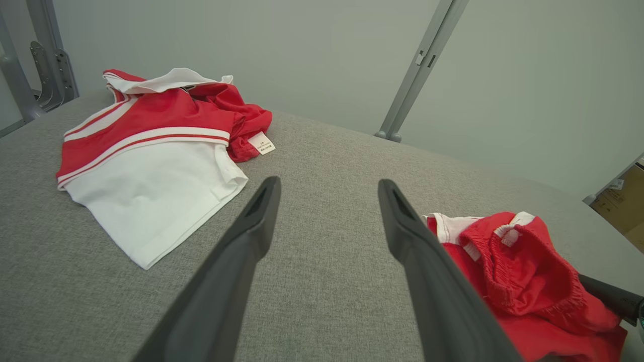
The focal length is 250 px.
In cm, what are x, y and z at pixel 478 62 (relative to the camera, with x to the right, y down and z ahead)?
(41.6, -29.8, 63.2)

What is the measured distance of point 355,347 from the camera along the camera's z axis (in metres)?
0.17

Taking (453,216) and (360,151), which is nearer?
(453,216)

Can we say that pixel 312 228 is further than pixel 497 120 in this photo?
No

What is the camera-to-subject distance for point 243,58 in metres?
0.60

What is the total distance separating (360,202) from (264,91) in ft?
1.65

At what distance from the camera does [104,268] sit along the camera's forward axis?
0.16m

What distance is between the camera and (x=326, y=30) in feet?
1.88

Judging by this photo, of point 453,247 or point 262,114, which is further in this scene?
point 262,114

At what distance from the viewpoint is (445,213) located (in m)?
0.31

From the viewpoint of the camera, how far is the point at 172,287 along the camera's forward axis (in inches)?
6.45

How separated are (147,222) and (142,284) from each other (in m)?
0.05

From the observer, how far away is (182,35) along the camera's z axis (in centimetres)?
55.7

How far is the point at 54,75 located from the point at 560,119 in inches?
56.87

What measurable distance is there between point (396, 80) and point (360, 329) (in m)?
0.63

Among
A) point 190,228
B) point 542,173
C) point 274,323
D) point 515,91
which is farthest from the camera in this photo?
point 542,173

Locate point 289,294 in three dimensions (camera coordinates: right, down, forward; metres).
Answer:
(-0.024, 0.091, 0.183)

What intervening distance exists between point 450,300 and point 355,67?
655mm

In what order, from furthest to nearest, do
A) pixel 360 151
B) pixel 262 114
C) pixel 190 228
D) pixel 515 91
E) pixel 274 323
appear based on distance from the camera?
pixel 515 91, pixel 360 151, pixel 262 114, pixel 190 228, pixel 274 323

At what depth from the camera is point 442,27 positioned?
1.923 ft

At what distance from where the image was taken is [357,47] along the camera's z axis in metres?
0.60

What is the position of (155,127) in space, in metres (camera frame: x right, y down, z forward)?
(-0.151, -0.043, 0.220)

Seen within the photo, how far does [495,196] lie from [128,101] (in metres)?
0.52
